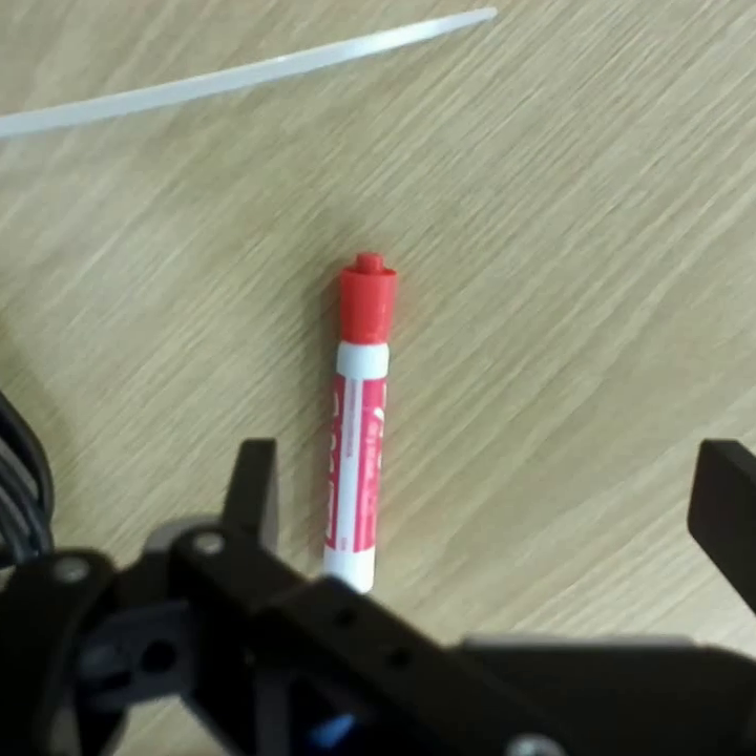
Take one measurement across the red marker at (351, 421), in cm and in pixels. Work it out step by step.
Real span ≈ 1.6 cm
Opposite edges: (333, 420), (383, 423)
Span in pixels = √((383 − 333)² + (423 − 420)²) = 50 px
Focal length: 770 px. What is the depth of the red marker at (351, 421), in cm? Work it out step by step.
Depth = focal length × real span ÷ span in pixels = 770 × 1.6 ÷ 50 = 24.6 cm
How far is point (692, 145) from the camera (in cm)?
24.7
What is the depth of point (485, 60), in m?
0.232
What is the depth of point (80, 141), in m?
0.229
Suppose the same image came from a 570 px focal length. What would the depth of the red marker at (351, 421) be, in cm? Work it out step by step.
Depth = focal length × real span ÷ span in pixels = 570 × 1.6 ÷ 50 = 18.2 cm
